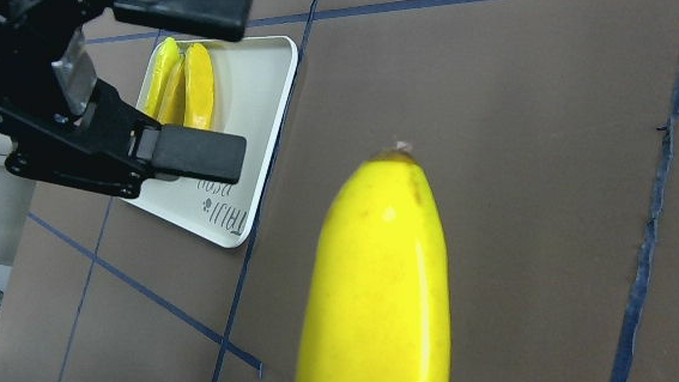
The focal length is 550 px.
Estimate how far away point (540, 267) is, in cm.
40.2
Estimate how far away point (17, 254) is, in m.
1.214
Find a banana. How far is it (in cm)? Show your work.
Position in the image: (375, 346)
Edges: (309, 295), (449, 307)
Size in pixels = sqrt((449 - 309)**2 + (307 - 295)**2) = 141 px
True size ~ 3.4 cm
Distance = focal length * true size / size in pixels = 550 * 3.4 / 141 = 13.3 cm
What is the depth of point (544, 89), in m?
0.433
